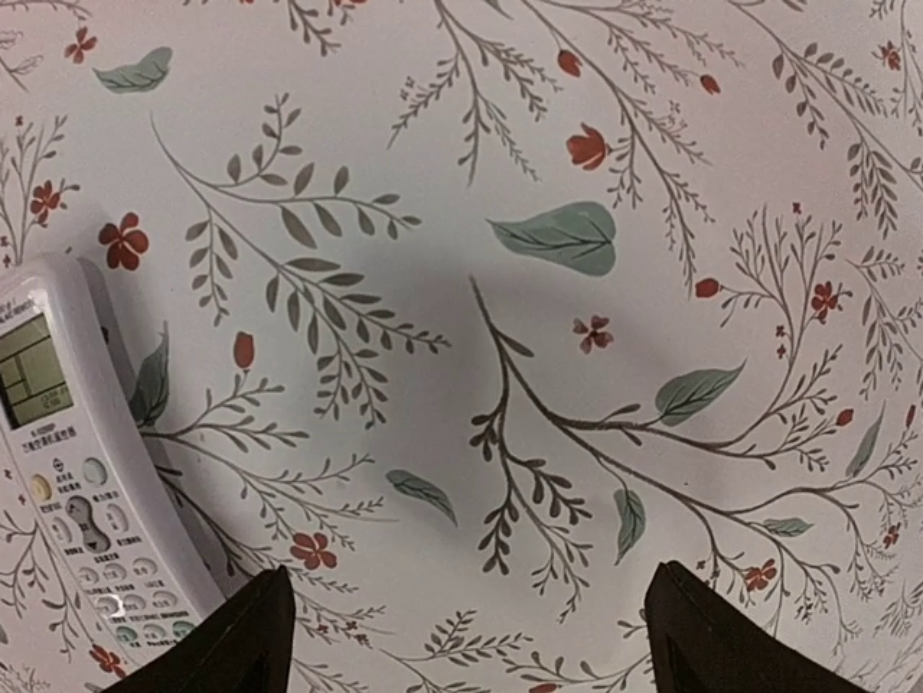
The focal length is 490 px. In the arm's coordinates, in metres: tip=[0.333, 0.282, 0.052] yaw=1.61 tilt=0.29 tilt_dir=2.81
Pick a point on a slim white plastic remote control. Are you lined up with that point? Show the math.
Slim white plastic remote control: at (75, 448)
Going straight down, the gripper lands at: (452, 507)
Gap right in the picture ≈ -0.102 m
Gap up in the picture ≈ 0.026 m
Picture right, in the arm's axes = (cos(yaw), sin(yaw)) = (cos(1.61), sin(1.61)) = (-0.039, 0.999)
Picture up, in the arm's axes = (-sin(yaw), cos(yaw)) = (-0.999, -0.039)
Move = gap right * picture right + gap up * picture up = -0.102 * (-0.039, 0.999) + 0.026 * (-0.999, -0.039) = (-0.022, -0.103) m
Goal = tip + move = (0.333, 0.282) + (-0.022, -0.103) = (0.311, 0.179) m
Length of the move = sqrt((-0.022)^2 + (-0.103)^2) = 0.105 m
Lined up (within 0.02 m)? 0.105 >= 0.02, so no
